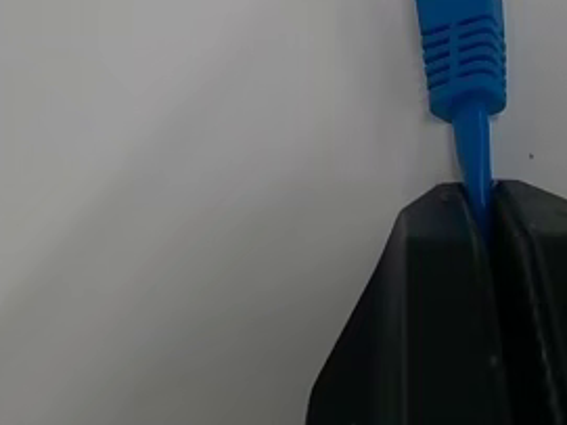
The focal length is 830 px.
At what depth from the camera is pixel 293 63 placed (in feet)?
0.394

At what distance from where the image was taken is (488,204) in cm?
8.7

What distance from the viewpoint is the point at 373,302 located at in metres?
0.071

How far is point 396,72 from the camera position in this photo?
0.117m

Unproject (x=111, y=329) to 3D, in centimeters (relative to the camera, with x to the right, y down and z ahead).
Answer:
(-2.0, 1.4, 10.6)

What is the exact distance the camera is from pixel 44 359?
10.6cm

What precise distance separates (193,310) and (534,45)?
0.060 metres

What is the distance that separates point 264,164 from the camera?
113mm

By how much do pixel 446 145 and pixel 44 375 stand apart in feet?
0.190

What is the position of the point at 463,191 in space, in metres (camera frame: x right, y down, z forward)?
(0.020, -0.002, 0.089)

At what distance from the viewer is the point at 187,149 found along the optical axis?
116mm

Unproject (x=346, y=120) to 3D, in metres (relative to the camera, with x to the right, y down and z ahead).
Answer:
(0.009, -0.013, 0.114)

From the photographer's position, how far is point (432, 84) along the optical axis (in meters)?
0.102

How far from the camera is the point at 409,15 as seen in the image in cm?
12.1
